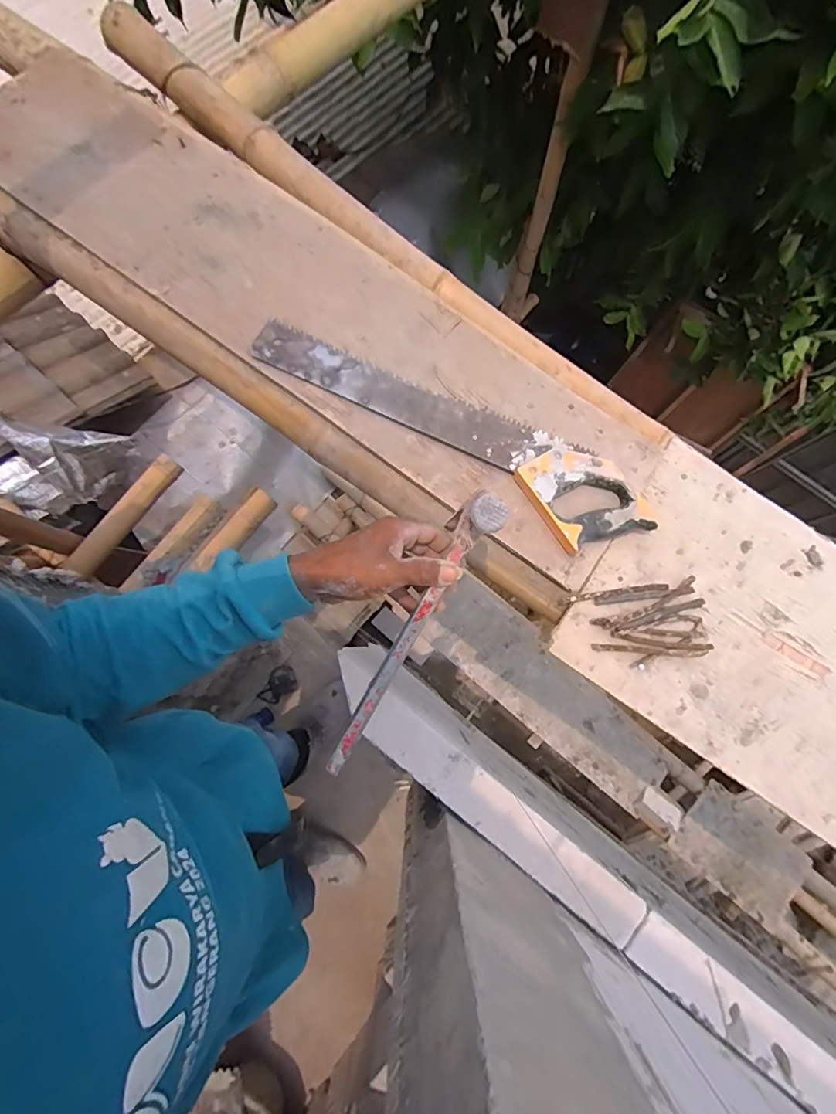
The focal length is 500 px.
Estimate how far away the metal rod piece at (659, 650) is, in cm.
58.0
